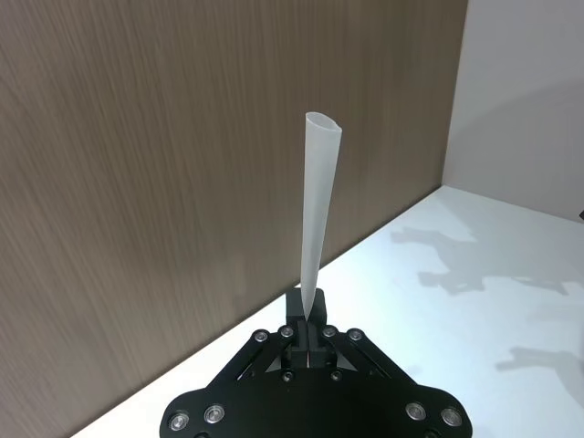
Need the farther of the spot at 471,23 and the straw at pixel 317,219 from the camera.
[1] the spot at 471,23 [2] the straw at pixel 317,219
1
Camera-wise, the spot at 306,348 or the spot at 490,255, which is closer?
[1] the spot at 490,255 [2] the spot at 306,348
2
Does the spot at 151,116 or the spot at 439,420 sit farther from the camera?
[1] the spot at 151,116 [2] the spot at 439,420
1
